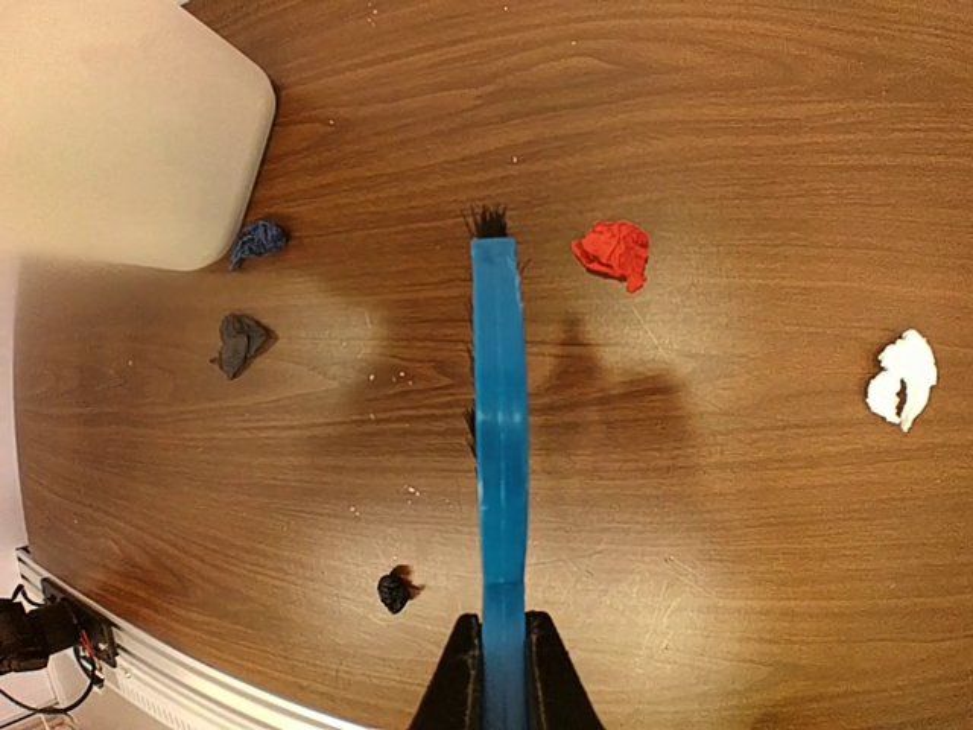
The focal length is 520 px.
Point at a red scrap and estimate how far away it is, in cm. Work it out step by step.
Pixel: (613, 251)
Edge pixels: (603, 274), (631, 223)
Apparent size = sqrt((631 - 603)^2 + (274 - 223)^2) = 58 px
Real size ≈ 3.0 cm
Distance = focal length * real size / apparent size = 520 * 3.0 / 58 = 26.9 cm
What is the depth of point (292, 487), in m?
0.343
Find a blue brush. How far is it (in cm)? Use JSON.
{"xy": [497, 307], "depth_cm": 8.3}
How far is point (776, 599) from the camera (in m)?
0.246
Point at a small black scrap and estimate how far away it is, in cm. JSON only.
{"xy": [397, 589], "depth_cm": 30.7}
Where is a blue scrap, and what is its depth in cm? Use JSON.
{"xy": [262, 239], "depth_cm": 33.7}
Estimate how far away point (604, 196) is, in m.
0.281
